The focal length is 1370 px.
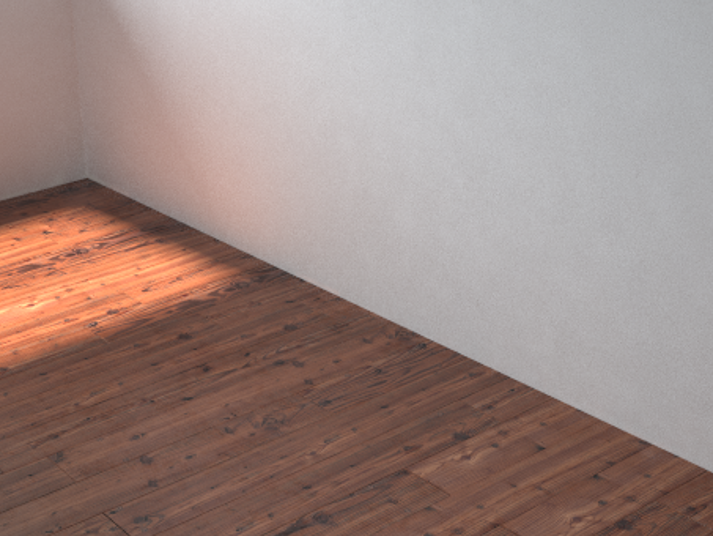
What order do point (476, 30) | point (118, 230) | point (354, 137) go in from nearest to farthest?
1. point (476, 30)
2. point (354, 137)
3. point (118, 230)

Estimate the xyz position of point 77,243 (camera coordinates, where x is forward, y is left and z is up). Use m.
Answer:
(4.11, 0.83, 0.07)

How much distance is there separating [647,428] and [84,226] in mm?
1993

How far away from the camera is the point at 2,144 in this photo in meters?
4.44

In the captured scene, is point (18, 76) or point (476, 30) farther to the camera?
point (18, 76)

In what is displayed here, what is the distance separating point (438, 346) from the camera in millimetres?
3371

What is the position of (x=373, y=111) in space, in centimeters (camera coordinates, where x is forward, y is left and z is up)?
(333, -4, 38)

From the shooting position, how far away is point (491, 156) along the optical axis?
120 inches

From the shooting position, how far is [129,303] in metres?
3.68

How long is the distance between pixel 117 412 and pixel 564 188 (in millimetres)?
1099

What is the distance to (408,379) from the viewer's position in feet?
10.6

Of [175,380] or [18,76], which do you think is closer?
[175,380]

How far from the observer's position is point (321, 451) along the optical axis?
9.65 feet

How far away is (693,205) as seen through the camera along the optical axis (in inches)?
104

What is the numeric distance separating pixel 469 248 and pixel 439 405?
0.36 meters

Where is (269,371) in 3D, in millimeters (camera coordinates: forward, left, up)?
(3285, 202, -232)

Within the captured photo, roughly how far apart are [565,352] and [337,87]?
2.87 feet

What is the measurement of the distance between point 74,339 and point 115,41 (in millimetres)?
1181

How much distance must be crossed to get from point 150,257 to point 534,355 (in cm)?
132

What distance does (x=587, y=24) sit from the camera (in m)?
2.71

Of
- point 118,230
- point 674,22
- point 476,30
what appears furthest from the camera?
point 118,230

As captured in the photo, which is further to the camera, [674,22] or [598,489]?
[598,489]

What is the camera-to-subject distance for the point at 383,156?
3350 millimetres
